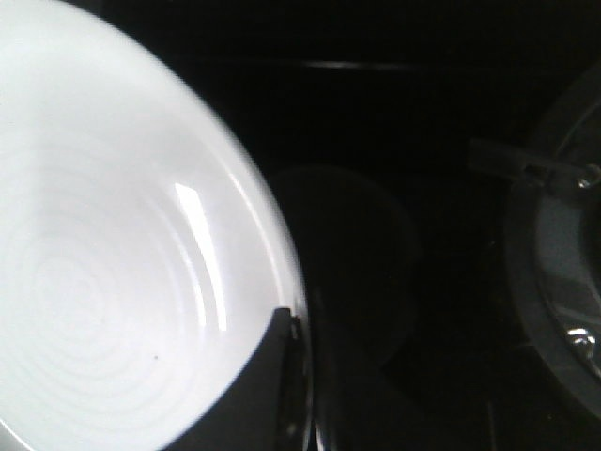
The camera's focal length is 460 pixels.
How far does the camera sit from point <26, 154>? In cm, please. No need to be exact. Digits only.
14

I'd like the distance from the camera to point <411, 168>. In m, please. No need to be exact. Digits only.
0.22

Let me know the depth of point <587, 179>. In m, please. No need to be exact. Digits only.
0.19

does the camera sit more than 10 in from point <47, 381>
no

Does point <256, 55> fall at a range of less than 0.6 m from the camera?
yes

